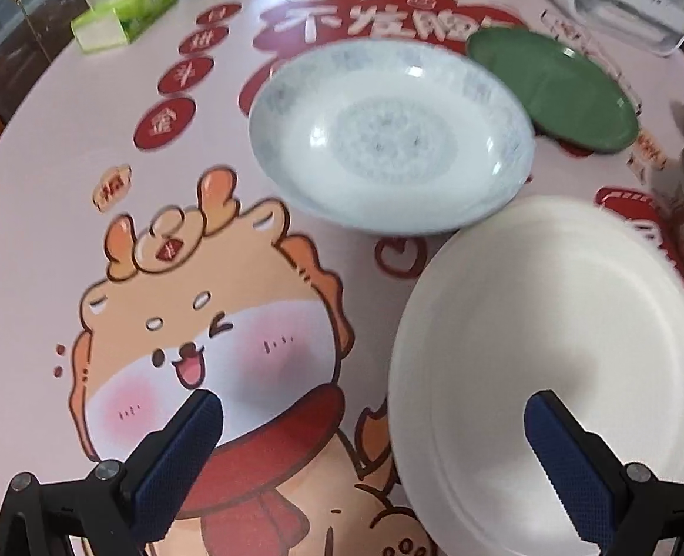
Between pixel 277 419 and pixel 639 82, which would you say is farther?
pixel 639 82

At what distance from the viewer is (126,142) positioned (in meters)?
0.247

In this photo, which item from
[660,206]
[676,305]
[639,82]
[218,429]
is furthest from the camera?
[639,82]

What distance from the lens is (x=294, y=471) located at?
0.156 m

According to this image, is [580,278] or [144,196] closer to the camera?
[580,278]

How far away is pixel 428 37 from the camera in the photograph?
292mm

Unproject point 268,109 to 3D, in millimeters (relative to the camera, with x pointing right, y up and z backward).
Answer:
(-49, 110, -216)

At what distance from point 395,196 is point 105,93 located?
0.326m

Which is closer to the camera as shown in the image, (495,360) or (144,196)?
(495,360)

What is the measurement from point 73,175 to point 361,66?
0.834ft

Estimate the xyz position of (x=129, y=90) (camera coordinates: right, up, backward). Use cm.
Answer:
(-21.4, 18.6, -27.9)

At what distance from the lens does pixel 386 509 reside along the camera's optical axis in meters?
0.147

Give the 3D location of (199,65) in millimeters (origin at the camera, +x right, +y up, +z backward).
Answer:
(-139, 203, -283)

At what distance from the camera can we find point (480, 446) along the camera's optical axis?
157 millimetres

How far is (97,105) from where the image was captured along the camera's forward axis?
276 millimetres

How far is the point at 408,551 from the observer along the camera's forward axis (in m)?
0.137

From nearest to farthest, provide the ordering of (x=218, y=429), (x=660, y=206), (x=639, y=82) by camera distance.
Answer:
(x=218, y=429) → (x=660, y=206) → (x=639, y=82)

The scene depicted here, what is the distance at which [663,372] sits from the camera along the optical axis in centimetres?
16.1

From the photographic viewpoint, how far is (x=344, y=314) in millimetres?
187

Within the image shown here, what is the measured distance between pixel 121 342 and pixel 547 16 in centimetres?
59.3

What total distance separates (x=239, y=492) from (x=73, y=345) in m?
0.140

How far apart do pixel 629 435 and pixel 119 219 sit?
360 mm

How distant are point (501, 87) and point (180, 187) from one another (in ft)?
0.764
